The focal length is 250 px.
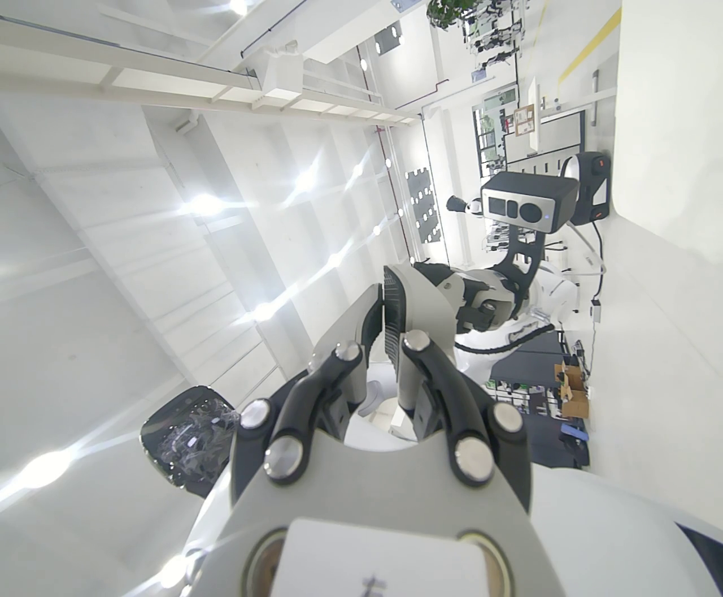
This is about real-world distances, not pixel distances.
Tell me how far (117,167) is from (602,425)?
286.41 inches

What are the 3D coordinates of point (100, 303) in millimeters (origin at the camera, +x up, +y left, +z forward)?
(-314, 3657, 3265)

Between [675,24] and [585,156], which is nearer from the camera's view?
[675,24]

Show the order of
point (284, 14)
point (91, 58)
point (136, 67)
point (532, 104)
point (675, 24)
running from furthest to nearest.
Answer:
point (284, 14), point (136, 67), point (91, 58), point (532, 104), point (675, 24)

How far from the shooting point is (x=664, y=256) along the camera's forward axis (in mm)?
1619

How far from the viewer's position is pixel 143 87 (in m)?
3.64

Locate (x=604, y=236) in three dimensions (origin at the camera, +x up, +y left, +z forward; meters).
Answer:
(0.434, -2.239, 2.548)

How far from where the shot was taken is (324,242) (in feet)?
19.13

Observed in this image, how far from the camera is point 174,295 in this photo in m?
3.89

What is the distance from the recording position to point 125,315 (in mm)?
3446

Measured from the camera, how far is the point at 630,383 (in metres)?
2.26

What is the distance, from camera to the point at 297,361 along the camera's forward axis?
5.54 meters

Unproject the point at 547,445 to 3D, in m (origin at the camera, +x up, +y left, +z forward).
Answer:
(-2.562, -2.519, 3.877)

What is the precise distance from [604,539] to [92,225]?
16.767 ft

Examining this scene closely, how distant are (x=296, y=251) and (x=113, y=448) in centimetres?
379.7

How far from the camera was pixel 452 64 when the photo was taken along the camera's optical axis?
602.2cm

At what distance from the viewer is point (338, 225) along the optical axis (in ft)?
20.24

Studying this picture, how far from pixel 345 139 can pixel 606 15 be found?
17.414 ft

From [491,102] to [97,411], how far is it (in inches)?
359.20

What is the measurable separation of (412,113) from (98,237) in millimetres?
7089

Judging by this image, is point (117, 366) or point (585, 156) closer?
point (585, 156)

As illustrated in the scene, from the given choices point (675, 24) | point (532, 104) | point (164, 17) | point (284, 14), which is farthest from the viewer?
point (284, 14)

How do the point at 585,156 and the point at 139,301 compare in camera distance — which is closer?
the point at 585,156
